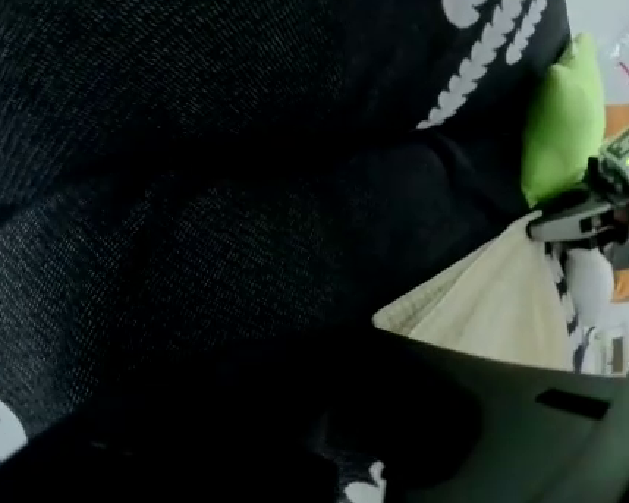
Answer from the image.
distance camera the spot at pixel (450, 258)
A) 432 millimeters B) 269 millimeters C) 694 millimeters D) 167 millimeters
D
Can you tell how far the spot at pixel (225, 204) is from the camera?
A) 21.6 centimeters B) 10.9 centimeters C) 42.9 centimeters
B
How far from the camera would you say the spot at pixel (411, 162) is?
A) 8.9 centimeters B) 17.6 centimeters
B
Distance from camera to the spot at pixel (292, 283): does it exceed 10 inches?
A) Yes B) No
B
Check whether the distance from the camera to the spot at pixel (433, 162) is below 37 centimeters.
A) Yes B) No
A
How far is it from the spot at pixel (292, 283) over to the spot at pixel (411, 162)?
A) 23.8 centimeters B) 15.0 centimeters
B
